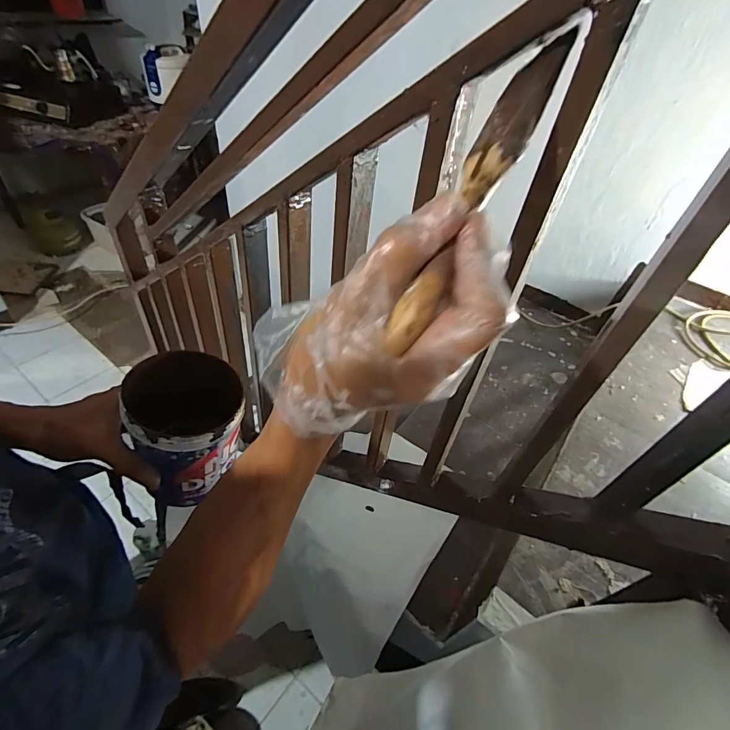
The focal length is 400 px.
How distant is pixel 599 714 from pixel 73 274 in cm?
292.6

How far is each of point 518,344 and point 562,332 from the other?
0.417 feet

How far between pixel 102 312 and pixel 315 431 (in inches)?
98.48

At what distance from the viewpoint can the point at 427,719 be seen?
31.8 cm

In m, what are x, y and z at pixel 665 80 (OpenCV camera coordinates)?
(0.594, -0.563, 0.793)

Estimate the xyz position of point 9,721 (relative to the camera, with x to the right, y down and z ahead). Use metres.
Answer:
(-0.178, 0.179, 0.201)

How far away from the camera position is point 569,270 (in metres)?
1.081

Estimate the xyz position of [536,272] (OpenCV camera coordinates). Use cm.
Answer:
(48.5, -26.2, 113.7)

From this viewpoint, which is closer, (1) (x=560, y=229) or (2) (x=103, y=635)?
(2) (x=103, y=635)

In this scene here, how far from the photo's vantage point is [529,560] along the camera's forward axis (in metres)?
0.496

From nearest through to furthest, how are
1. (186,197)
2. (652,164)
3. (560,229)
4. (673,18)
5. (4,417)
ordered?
1. (4,417)
2. (186,197)
3. (673,18)
4. (652,164)
5. (560,229)

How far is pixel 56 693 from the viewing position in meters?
0.222

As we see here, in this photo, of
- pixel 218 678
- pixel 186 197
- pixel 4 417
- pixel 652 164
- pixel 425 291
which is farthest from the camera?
pixel 218 678

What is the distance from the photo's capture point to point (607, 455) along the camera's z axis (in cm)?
61.5

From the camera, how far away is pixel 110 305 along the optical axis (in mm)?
2286

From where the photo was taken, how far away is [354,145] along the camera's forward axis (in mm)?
298

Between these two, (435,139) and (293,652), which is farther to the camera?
(293,652)

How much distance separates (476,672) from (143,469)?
0.335 metres

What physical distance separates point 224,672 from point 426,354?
140.5 cm

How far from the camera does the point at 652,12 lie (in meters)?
0.764

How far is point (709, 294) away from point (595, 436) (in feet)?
1.864

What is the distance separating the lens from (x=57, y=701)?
0.722ft

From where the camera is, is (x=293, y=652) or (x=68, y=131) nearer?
(x=293, y=652)
